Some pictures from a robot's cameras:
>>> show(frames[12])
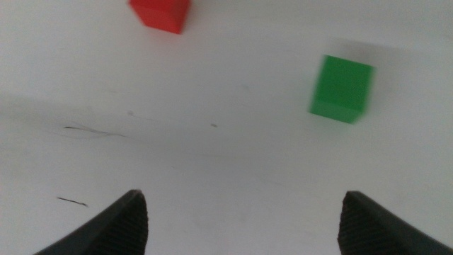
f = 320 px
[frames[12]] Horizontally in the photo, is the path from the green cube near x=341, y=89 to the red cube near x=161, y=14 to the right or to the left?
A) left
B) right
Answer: A)
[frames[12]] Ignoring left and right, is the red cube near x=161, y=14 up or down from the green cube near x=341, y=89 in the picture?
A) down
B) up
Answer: B)
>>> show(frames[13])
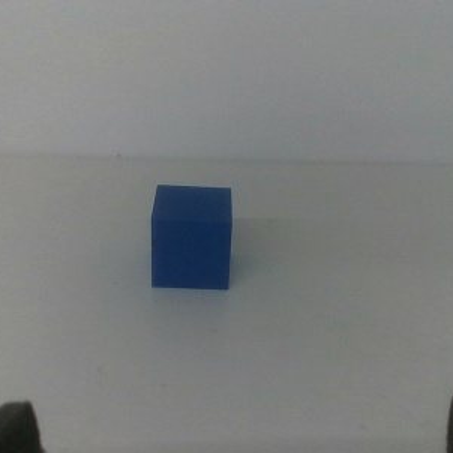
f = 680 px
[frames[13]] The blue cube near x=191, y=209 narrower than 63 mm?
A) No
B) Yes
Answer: B)
